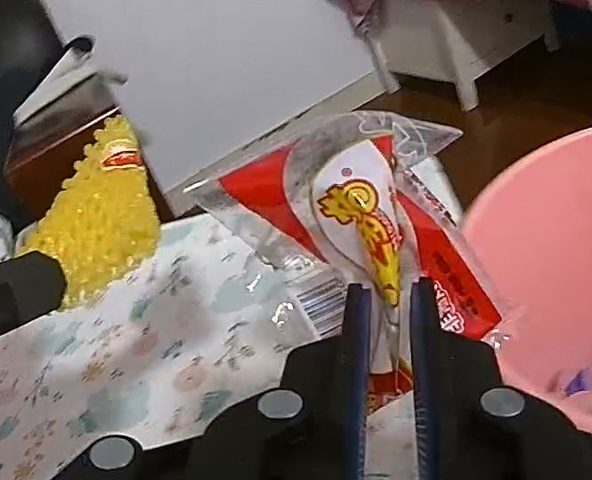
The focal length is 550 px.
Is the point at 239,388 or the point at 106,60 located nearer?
the point at 239,388

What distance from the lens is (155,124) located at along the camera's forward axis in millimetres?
1485

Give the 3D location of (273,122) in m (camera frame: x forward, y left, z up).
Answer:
(1.649, 0.071, 0.356)

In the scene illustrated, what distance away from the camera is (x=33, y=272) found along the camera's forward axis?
151mm

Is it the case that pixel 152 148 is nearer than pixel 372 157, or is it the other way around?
pixel 372 157

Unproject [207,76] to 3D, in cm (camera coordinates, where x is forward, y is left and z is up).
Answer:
(149.6, 25.9, 45.5)

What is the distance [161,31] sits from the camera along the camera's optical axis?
1385 millimetres

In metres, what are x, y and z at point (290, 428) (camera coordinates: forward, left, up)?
(0.080, 0.002, -0.028)

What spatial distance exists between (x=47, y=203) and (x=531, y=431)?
0.712 meters

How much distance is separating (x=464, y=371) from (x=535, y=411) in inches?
0.63

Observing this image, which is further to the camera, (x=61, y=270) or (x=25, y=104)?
(x=25, y=104)

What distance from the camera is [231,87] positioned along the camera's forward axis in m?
1.546

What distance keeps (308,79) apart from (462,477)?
166.2cm

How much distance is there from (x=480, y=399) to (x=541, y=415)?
0.010 metres

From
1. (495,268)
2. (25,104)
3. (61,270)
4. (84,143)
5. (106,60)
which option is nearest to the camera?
(61,270)

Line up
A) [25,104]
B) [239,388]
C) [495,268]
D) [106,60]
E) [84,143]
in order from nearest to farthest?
[495,268] < [239,388] < [84,143] < [25,104] < [106,60]

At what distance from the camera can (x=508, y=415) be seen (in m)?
0.076

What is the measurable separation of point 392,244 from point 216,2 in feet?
4.868

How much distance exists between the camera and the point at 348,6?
1574 millimetres

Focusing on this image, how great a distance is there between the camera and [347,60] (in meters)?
1.680

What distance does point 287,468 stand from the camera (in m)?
0.076

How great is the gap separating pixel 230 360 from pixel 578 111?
1.240 meters

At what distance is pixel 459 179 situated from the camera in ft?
4.042
